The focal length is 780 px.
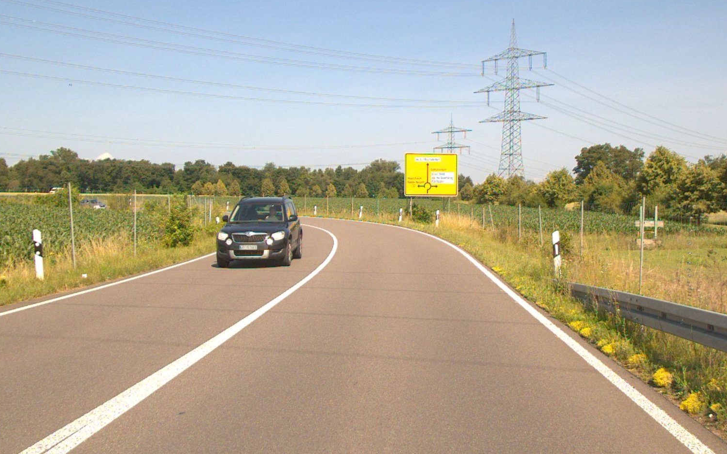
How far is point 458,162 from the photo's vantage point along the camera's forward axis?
50.0m

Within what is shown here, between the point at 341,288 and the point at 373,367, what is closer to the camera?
the point at 373,367

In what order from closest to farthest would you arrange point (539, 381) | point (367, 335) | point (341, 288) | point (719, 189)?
point (539, 381), point (367, 335), point (341, 288), point (719, 189)

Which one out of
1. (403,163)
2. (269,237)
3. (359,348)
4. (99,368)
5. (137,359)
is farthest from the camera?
(403,163)

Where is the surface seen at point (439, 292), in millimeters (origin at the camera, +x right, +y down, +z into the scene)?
(1276, 1055, 13066)

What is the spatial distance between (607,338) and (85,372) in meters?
5.41

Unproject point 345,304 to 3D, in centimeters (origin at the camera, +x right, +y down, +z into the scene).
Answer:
(-27, 111, 1182)

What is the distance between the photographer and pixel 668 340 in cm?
797

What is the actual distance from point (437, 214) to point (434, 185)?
1011 cm

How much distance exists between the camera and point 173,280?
1572cm

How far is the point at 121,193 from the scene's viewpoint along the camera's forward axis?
3136 inches

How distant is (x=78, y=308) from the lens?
455 inches

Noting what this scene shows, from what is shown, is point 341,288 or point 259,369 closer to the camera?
point 259,369

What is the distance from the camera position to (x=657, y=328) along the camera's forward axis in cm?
838

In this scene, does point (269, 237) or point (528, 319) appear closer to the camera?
point (528, 319)

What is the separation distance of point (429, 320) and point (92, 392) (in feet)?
15.8

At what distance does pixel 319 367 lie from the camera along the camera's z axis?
721cm

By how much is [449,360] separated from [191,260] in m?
15.3

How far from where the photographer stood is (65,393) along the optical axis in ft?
20.8

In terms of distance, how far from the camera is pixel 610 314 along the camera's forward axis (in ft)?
32.5

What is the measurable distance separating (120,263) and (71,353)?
11.0 meters

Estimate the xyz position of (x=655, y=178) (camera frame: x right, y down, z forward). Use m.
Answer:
(29.91, -4.67, 79.06)

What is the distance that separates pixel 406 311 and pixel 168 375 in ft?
15.6
